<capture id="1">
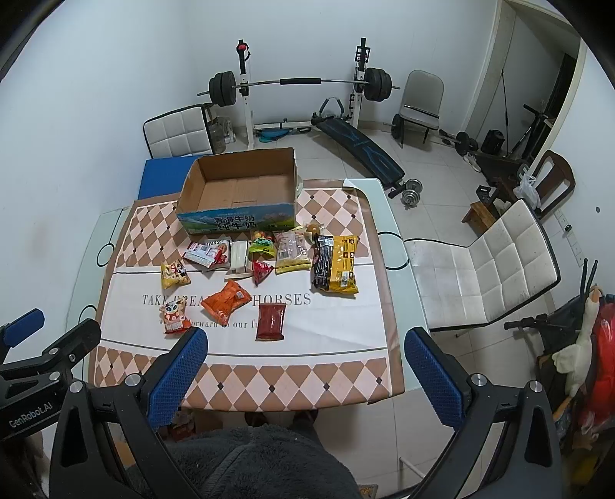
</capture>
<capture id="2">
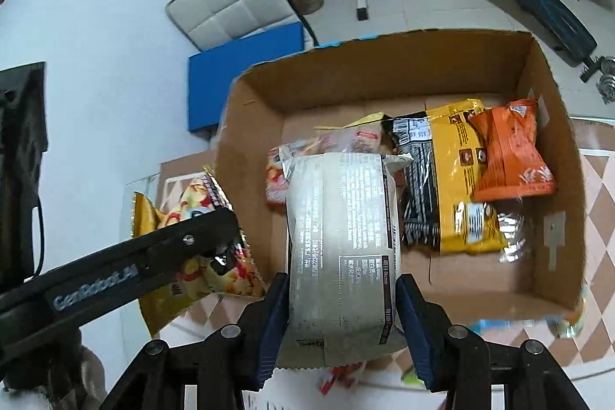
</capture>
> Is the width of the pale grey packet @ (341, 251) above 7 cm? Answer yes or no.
No.
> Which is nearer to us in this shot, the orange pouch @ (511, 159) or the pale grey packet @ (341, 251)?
The pale grey packet.
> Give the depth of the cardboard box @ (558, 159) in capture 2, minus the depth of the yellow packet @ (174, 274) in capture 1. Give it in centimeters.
-39.6 cm.
